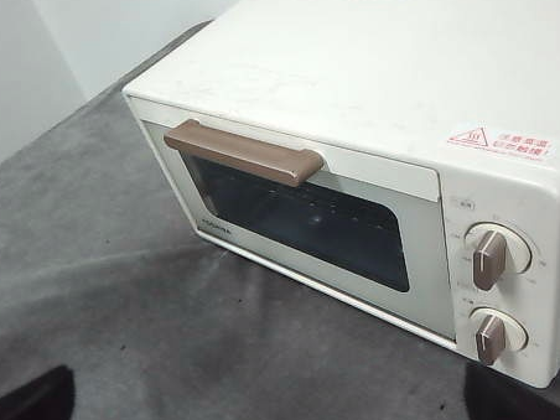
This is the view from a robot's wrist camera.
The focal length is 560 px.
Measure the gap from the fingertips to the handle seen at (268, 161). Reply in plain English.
The Euclidean distance from the gripper fingertips to the handle seen at (268, 161) is 26.2 centimetres.
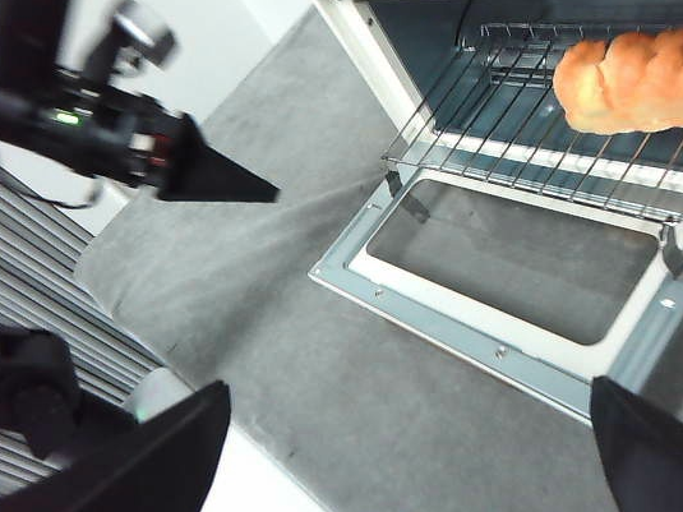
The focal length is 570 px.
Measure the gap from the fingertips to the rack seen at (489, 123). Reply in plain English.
The Euclidean distance from the gripper fingertips to the rack seen at (489, 123) is 42.2 centimetres.
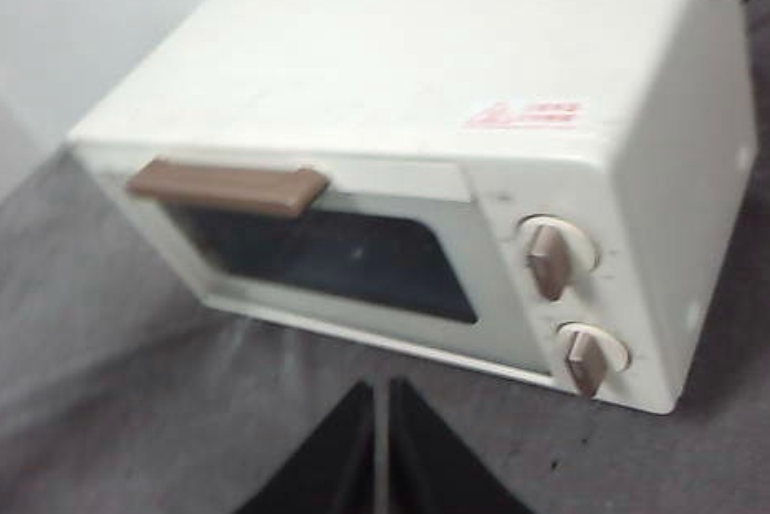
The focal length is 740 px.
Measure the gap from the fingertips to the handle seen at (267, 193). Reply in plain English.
The Euclidean distance from the gripper fingertips to the handle seen at (267, 193) is 26.7 centimetres.
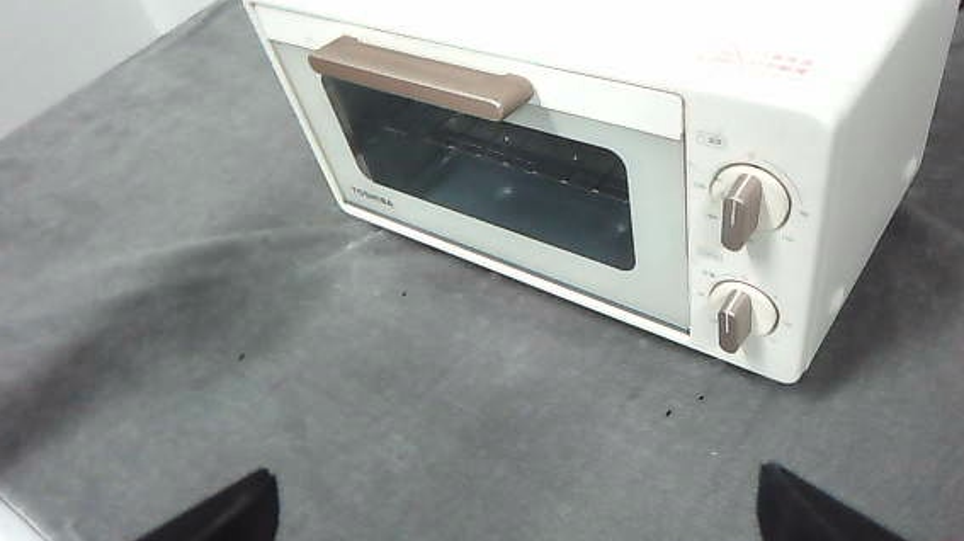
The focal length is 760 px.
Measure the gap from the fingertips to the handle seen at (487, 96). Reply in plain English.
The Euclidean distance from the gripper fingertips to the handle seen at (487, 96) is 28.6 centimetres.
